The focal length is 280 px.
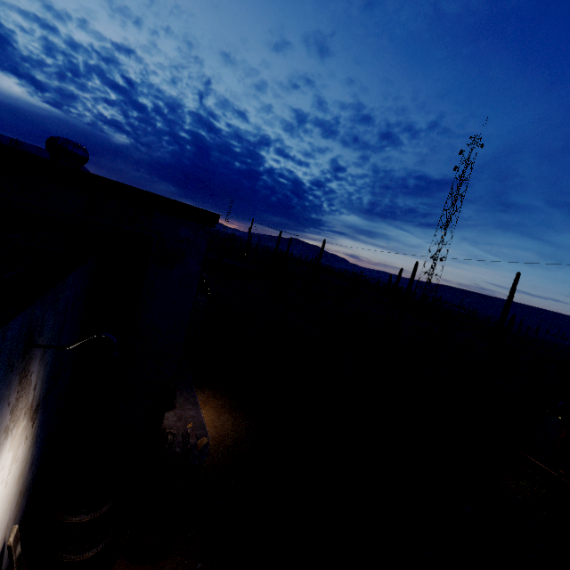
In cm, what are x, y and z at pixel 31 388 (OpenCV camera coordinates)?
(-200, 82, 225)

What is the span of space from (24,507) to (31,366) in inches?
90.5

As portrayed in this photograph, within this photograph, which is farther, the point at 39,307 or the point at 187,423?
the point at 187,423

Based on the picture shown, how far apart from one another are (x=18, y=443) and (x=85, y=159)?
472 centimetres

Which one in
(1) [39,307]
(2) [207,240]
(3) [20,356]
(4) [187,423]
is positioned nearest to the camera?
(3) [20,356]

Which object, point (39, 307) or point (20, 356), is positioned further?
point (39, 307)

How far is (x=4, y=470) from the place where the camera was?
2.02 m

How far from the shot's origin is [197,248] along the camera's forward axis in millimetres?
5141

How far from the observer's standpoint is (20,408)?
2.05m

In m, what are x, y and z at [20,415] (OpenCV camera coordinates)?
(-1.96, 0.97, 2.12)

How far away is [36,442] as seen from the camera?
2980 mm

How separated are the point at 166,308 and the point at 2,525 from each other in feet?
10.5

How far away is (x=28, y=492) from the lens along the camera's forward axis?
10.2ft

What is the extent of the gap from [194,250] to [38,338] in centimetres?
318

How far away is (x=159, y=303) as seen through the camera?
199 inches

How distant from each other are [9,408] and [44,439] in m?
2.21

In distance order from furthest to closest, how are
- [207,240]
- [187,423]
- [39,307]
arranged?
[187,423], [207,240], [39,307]

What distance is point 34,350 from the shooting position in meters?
2.08

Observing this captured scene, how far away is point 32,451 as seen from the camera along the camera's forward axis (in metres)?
2.86

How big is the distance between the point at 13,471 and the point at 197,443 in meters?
4.78

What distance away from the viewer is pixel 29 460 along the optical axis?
2.83m

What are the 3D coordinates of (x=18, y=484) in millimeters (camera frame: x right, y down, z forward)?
(-2389, 1791, 2553)
